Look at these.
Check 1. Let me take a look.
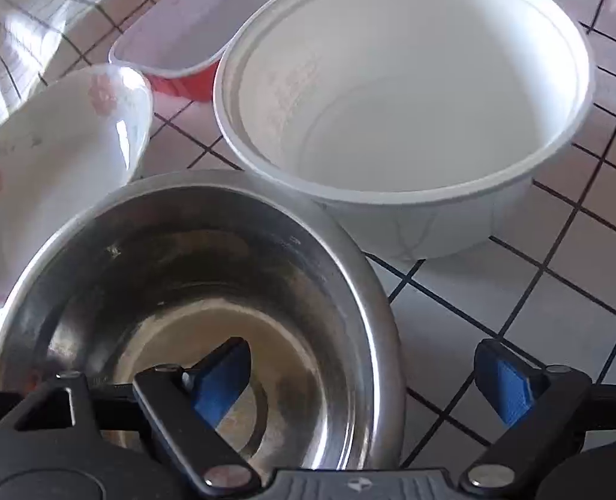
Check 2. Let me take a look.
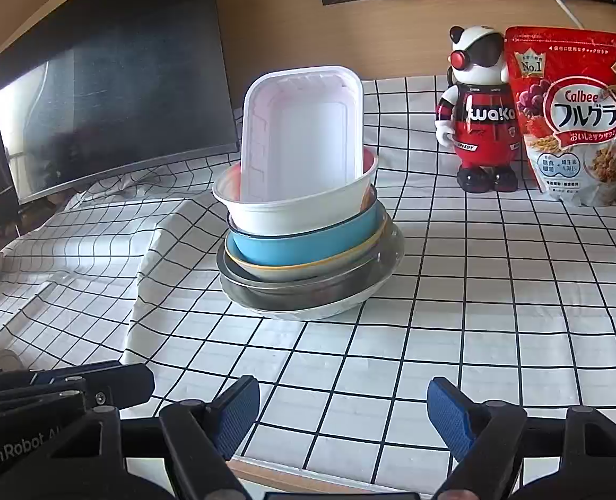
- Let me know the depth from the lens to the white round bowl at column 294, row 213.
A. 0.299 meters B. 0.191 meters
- A
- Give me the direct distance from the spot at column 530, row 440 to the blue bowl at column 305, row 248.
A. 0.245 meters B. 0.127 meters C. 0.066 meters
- A
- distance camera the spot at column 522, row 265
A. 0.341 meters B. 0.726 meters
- A
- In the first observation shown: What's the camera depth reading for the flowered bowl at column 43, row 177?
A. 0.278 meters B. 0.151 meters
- A
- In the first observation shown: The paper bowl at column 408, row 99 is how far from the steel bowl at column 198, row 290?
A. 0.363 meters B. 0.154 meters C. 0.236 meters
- B
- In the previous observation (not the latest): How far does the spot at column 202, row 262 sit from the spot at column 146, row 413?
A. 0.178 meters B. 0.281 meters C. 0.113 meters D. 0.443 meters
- C
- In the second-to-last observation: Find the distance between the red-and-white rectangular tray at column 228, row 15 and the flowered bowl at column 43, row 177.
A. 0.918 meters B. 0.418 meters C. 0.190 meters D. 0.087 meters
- C
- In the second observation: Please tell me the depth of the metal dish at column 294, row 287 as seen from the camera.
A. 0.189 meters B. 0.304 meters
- B
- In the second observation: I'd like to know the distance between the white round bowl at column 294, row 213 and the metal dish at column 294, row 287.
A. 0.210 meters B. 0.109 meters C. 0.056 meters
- C
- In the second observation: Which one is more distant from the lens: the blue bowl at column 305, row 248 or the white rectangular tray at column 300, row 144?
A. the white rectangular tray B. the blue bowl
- A
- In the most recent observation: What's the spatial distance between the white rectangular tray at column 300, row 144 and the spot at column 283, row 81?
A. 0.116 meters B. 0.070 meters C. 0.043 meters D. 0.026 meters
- B
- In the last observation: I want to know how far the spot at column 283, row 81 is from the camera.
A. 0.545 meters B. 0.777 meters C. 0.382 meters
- C
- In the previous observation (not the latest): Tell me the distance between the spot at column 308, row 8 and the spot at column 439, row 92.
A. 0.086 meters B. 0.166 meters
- A
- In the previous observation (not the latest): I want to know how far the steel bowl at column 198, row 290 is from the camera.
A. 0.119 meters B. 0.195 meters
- B
